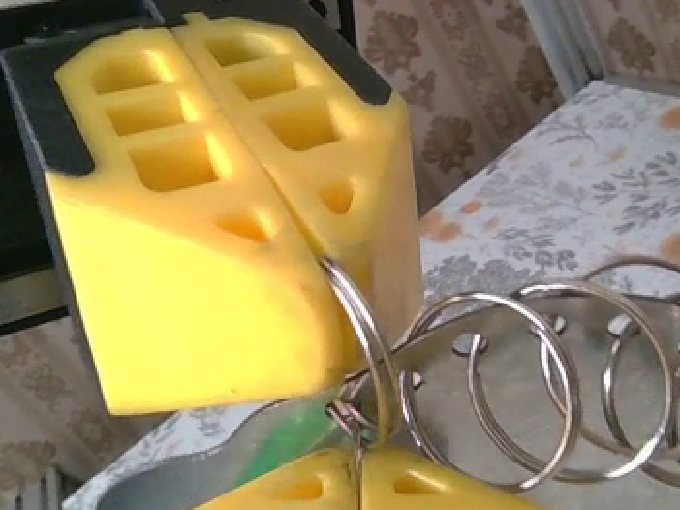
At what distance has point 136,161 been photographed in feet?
0.312

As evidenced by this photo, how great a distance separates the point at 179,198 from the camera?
0.090 meters

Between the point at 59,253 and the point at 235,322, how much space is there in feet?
0.099

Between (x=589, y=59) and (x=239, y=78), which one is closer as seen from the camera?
(x=239, y=78)

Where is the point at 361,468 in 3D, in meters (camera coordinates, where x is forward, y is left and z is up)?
(0.085, -0.002, -0.023)

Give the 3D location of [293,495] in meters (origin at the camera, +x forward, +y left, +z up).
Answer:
(0.081, 0.005, -0.025)

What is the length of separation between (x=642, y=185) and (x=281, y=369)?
2.059ft

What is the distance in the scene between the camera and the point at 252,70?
111 mm

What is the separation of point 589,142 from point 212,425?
455 mm

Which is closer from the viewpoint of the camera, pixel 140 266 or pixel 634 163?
pixel 140 266

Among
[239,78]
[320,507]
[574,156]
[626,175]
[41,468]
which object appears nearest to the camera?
[320,507]

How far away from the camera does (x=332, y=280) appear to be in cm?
8.4

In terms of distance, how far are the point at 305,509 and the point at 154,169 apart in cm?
4.6

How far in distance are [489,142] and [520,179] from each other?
0.437 feet

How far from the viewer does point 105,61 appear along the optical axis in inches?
4.36

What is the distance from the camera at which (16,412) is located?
772mm

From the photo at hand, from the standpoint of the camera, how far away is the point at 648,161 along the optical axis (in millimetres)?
670

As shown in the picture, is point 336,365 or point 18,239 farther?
point 18,239

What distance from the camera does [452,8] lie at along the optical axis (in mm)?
801

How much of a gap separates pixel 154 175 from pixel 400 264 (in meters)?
0.034

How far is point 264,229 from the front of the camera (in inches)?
3.47

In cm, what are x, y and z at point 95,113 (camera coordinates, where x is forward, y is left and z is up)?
(10.1, 3.3, 1.9)

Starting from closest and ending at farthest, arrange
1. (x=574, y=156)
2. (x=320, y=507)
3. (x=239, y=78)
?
1. (x=320, y=507)
2. (x=239, y=78)
3. (x=574, y=156)
